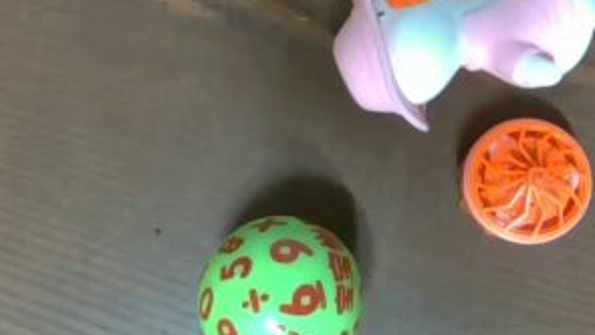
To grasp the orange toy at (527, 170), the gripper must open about 5.2 centimetres.
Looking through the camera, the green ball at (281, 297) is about 23.5 centimetres away.
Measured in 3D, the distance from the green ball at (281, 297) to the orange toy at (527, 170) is 11.8 centimetres.
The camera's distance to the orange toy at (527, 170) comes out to 27.0 centimetres.
